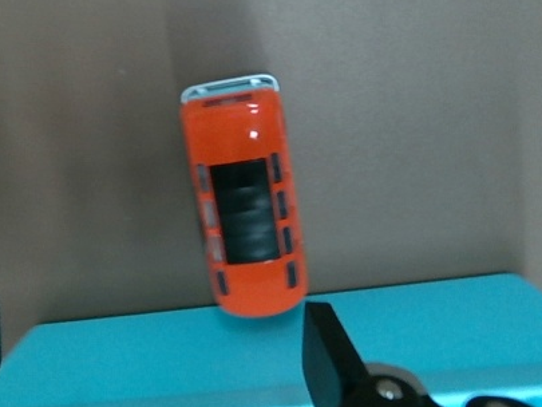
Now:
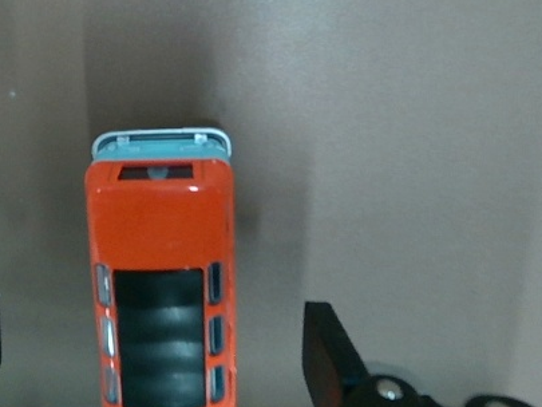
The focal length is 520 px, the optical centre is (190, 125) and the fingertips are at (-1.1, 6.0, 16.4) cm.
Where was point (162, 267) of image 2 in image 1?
[238, 160]
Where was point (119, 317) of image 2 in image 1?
[216, 197]
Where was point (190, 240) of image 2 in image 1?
[255, 139]
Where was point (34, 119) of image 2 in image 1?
[137, 87]
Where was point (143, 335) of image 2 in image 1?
[233, 208]
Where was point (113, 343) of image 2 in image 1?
[214, 217]
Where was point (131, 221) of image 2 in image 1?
[214, 133]
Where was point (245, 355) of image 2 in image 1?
[312, 242]
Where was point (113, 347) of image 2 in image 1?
[214, 220]
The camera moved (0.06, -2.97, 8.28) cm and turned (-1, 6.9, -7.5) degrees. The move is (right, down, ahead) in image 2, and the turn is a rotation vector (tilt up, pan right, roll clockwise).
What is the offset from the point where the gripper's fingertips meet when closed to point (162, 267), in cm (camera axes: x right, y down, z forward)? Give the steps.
Same point in image 1: (238, 160)
Lens distortion: small
Without the rotation = (238, 160) rotated by (1, -6.9, 7.5) degrees = (171, 153)
Disparity in y = 153 - 267 = -114 px
Pixels from centre = 153 - 125 = 28 px
Depth = (focal length * move down - pixels from centre * move ahead) / disparity = (520 * (-2.97) - 28 * 8.28) / (-114) = (-1544.4 - 231.84) / (-114) = -1776.24 / (-114) = 15.6 cm
Right of the camera = (x - centre x) * depth / focal length = (162 - 190) * 15.6 / 520 = -0.8 cm
Down from the camera = (y - centre y) * depth / focal length = (267 - 125) * 15.6 / 520 = 4.3 cm
Offset = (right, down, depth) - fingertips = (-0.8, 4.3, 15.6) - (-1.1, 6.0, 16.4) = (0.3, -1.7, -0.8) cm
Between the fingers? no
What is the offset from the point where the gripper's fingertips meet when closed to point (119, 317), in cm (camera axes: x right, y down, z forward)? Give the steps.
Same point in image 1: (216, 197)
Lens distortion: small
Without the rotation = (216, 197) rotated by (1, -6.9, 7.5) degrees = (144, 187)
Disparity in y = 187 - 317 = -130 px
Pixels from centre = 187 - 125 = 62 px
Depth = (focal length * move down - pixels from centre * move ahead) / disparity = (520 * (-2.97) - 62 * 8.28) / (-130) = (-1544.4 - 513.36) / (-130) = -2057.76 / (-130) = 15.8 cm
Right of the camera = (x - centre x) * depth / focal length = (119 - 190) * 15.8 / 520 = -2.2 cm
Down from the camera = (y - centre y) * depth / focal length = (317 - 125) * 15.8 / 520 = 5.8 cm
Offset = (right, down, depth) - fingertips = (-2.2, 5.8, 15.8) - (-1.1, 6.0, 16.4) = (-1.1, -0.2, -0.6) cm
Between the fingers? yes
